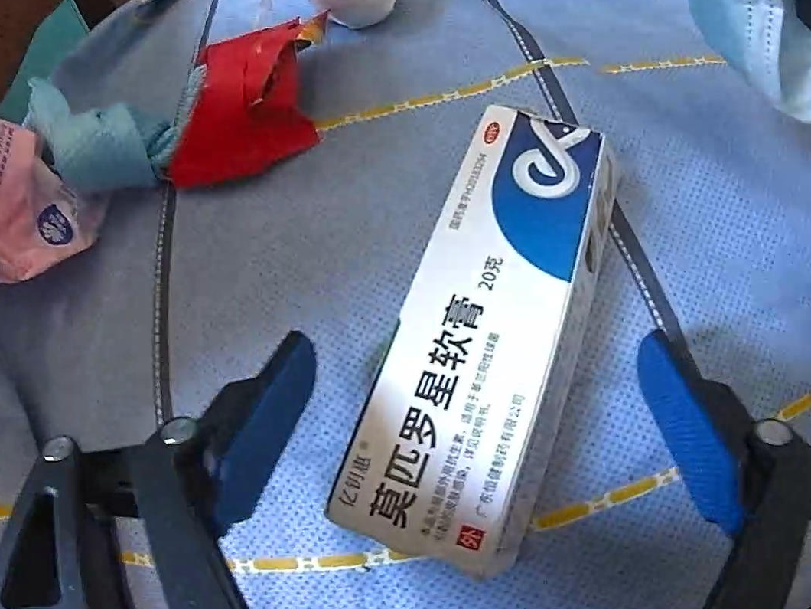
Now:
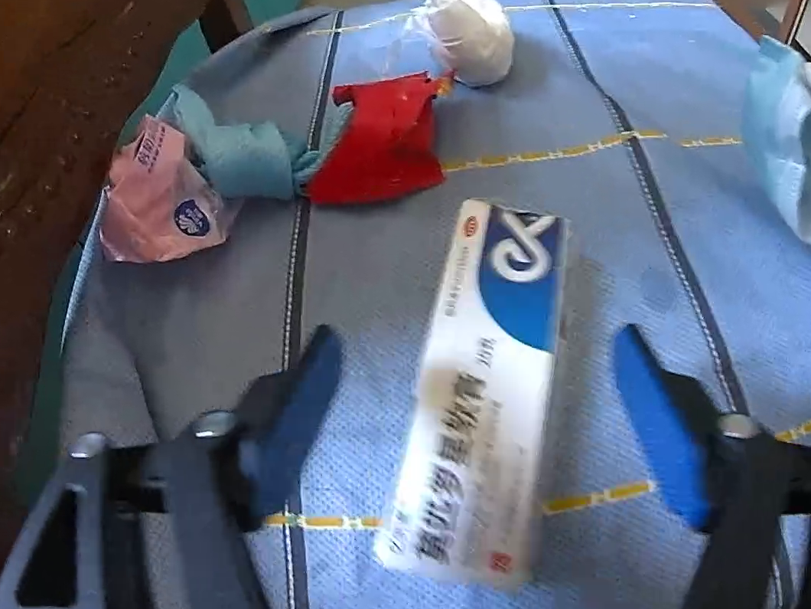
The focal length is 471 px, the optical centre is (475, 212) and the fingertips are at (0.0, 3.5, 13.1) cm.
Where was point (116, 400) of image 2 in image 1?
[5, 441]
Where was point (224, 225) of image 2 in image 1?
[90, 227]
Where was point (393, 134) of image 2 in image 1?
[246, 94]
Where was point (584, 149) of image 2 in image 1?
[485, 86]
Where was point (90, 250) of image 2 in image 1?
out of view
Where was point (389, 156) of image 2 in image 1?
[248, 121]
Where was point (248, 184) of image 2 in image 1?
[101, 177]
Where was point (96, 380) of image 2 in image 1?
out of view
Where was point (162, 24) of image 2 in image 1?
[20, 14]
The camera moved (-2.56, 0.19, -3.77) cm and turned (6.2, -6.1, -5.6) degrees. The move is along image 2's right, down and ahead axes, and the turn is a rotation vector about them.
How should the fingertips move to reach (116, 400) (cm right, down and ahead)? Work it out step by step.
Match in image 1: (5, 441)
Lens distortion: too large to triangulate
Depth by eye ≈ 13.0 cm
Right of the camera ≈ -13.7 cm
Down from the camera ≈ 7.2 cm
From the fingertips = (right, down, depth) − fingertips = (-13.7, 7.2, 13.0) − (0.0, 3.5, 13.1) = (-13.7, 3.7, -0.1) cm
Between the fingers? no
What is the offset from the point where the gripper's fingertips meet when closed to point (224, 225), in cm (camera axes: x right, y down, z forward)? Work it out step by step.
Match in image 1: (90, 227)
Lens distortion: too large to triangulate
Depth by eye ≈ 20.1 cm
Right of the camera ≈ -11.9 cm
Down from the camera ≈ 0.6 cm
From the fingertips = (right, down, depth) − fingertips = (-11.9, 0.6, 20.1) − (0.0, 3.5, 13.1) = (-11.9, -2.9, 7.0) cm
Between the fingers? no
